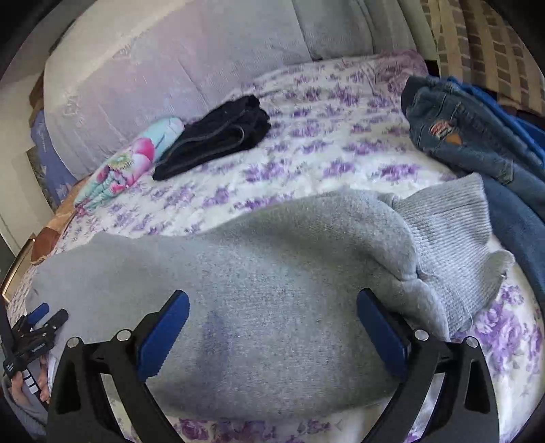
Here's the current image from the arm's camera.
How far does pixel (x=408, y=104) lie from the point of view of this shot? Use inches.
That's 9 inches.
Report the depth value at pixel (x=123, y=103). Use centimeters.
Maybe 65 centimeters.
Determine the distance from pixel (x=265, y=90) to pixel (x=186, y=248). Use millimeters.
Roughly 661 millimeters in a straight line.
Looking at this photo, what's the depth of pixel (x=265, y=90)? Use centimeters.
That's 60 centimeters.
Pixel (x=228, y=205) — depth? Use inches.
Estimated at 10 inches.
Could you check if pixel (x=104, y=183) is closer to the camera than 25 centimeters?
No
